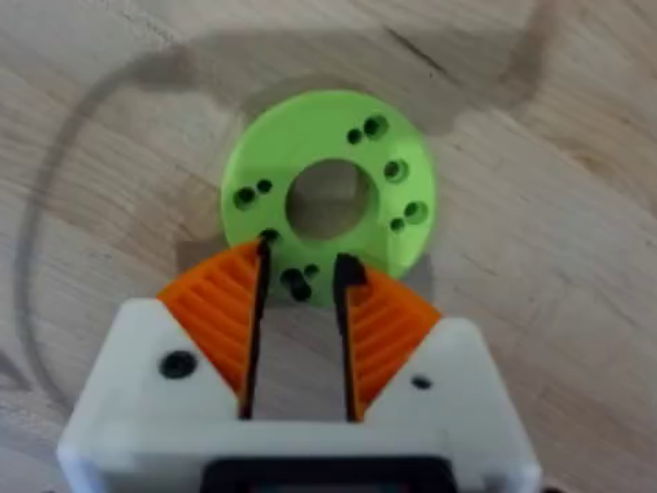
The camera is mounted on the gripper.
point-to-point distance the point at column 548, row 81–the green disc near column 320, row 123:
10 cm
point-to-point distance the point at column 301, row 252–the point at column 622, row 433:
21 cm
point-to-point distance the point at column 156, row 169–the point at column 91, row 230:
4 cm
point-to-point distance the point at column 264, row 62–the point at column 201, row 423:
14 cm
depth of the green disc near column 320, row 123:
19 cm
